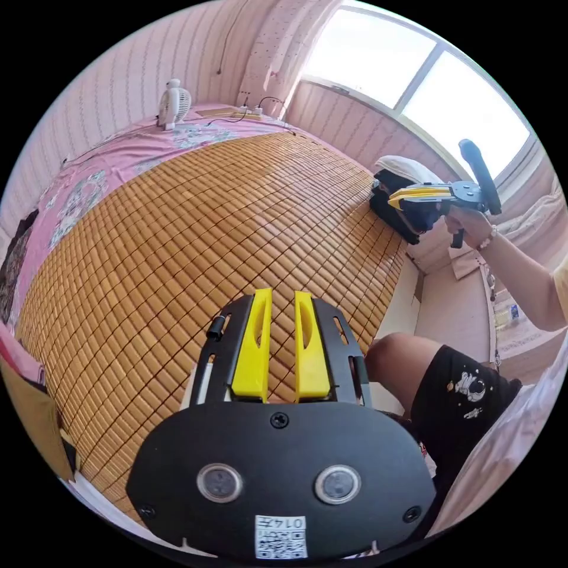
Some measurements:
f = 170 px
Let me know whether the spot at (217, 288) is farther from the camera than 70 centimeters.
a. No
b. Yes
a
